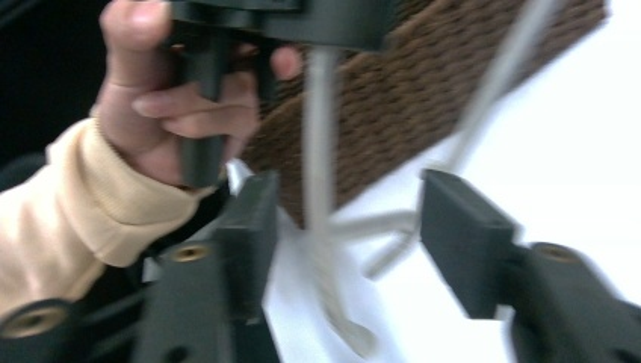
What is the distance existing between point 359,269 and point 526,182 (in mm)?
146

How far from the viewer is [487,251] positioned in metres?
0.071

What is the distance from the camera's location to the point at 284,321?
0.887ft

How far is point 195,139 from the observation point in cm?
20.4

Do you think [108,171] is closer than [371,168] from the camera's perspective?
Yes

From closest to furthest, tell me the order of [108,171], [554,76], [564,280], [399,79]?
[564,280]
[108,171]
[399,79]
[554,76]

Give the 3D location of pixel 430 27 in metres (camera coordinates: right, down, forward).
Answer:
(0.088, -0.123, 0.262)

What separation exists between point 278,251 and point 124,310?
265mm

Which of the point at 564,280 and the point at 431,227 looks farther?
the point at 431,227

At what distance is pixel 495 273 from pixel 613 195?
207 mm

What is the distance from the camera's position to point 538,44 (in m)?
0.303

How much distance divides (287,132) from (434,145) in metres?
0.148

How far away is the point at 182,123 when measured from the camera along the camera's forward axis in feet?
0.628

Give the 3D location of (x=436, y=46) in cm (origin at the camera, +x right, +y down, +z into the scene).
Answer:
(9.6, -11.2, 27.1)

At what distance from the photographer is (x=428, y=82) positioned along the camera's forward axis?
284 mm

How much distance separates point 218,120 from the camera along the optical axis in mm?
197

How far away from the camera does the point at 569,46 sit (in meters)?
0.315

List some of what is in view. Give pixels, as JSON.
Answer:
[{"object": "bar", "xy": [322, 168]}]
